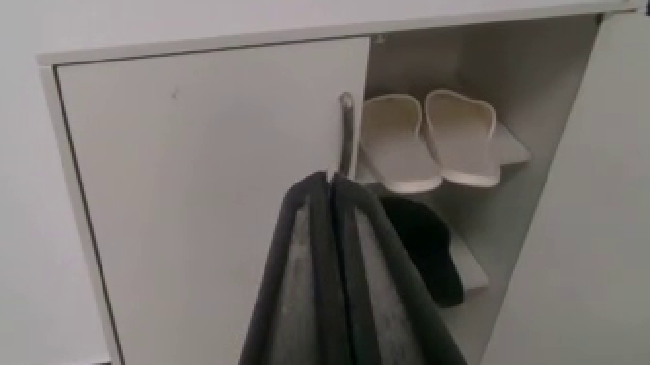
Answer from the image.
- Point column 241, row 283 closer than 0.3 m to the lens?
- no
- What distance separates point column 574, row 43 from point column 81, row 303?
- It comes to 0.737 m.
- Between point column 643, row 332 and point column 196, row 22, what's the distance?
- About 0.574 m, straight-line.
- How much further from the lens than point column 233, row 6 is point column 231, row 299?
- Roughly 0.124 m.
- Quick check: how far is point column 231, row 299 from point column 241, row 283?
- I get 0.023 m.
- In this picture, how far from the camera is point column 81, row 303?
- Somewhere near 0.924 m.
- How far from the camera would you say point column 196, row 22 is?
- I'd estimate 0.471 m.
